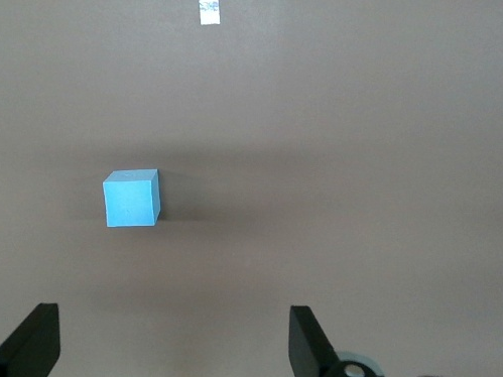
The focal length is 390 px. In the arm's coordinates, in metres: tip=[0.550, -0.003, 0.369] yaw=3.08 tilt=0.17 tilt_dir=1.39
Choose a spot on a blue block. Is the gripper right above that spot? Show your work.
Blue block: at (131, 191)
Spot straight below the gripper: (198, 140)
Error right in the picture ≈ -0.083 m
Error up in the picture ≈ -0.050 m
Picture right, in the arm's axes = (cos(yaw), sin(yaw)) = (cos(3.08), sin(3.08)) = (-0.998, 0.062)
Picture up, in the arm's axes = (-sin(yaw), cos(yaw)) = (-0.062, -0.998)
Move = error right × picture right + error up × picture up = -0.083 × (-0.998, 0.062) + (-0.050) × (-0.062, -0.998) = (0.086, 0.045) m
Goal = tip + move = (0.550, -0.003) + (0.086, 0.045) = (0.636, 0.042) m
Distance to move = √(0.086² + 0.045²) = 0.097 m
Lined up (within 0.02 m)? 0.097 ≥ 0.02, so no
